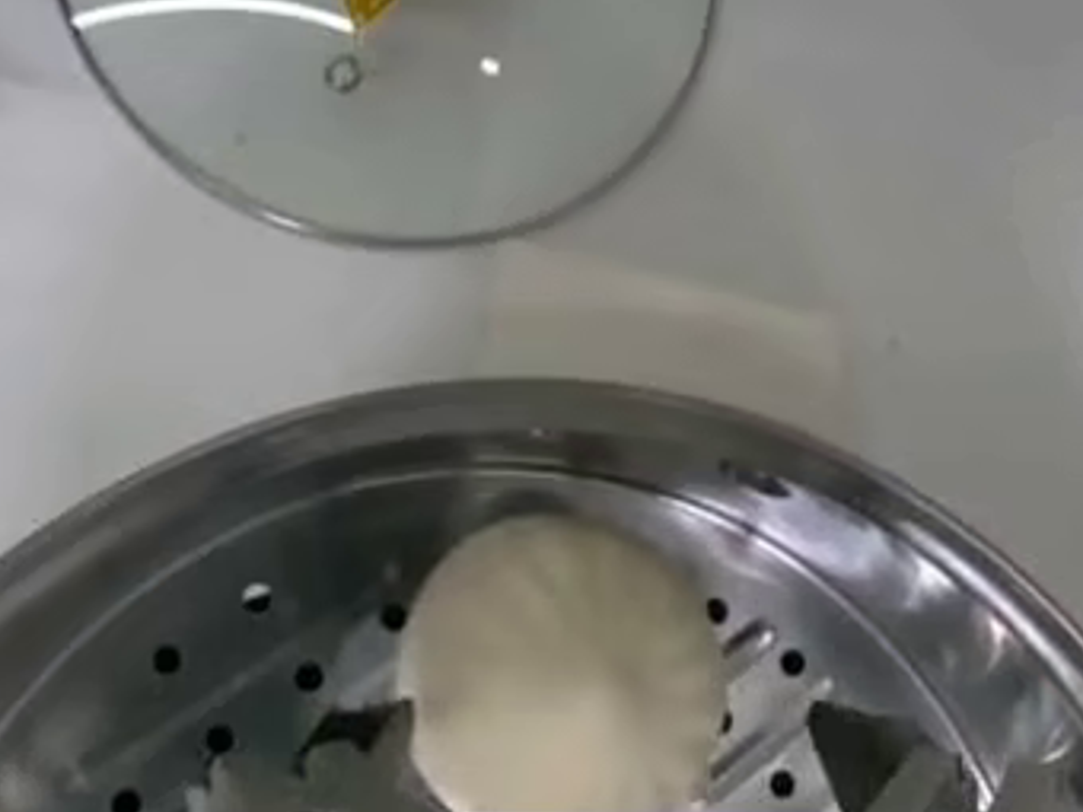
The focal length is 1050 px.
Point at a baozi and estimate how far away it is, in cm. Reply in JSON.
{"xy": [555, 667], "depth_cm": 21.4}
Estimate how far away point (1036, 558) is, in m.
0.46
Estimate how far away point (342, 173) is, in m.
0.43
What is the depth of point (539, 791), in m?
0.21
